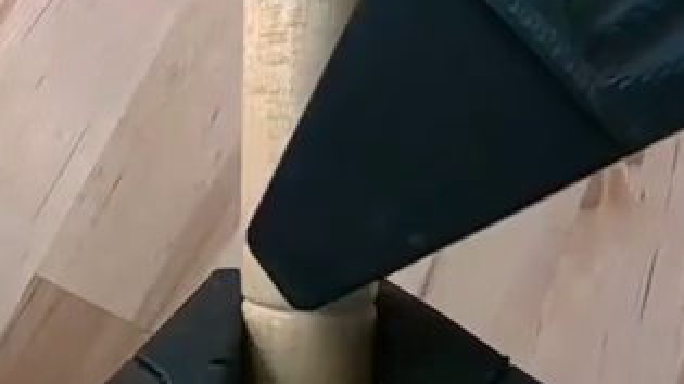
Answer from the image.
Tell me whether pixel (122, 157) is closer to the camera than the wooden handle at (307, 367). no
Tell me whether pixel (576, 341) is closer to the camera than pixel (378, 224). no
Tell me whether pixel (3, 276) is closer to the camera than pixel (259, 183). no
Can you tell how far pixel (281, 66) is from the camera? about 80 millimetres
